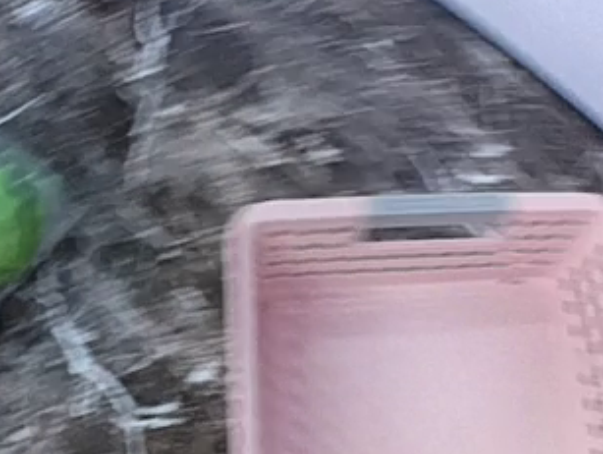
> Tell me the distance between the camera and pixel (105, 69). Use cm.
In camera coordinates, pixel (105, 69) has a depth of 46.3 cm.
> Is pixel (584, 211) further away from the camera than pixel (391, 0)? Write 1 for yes and 0 for no.
0
> Length of the straight line joining pixel (448, 449) and pixel (462, 136), in cm?
Taking depth into account, pixel (448, 449) and pixel (462, 136) are 21.4 cm apart.
> Please give distance of pixel (158, 423) from pixel (391, 0). Use cm.
From pixel (158, 423) to pixel (391, 0) it is 36.3 cm.
> What depth would a depth sensor at the camera report for pixel (158, 423), in cm?
The estimated depth of pixel (158, 423) from the camera is 35.5 cm.
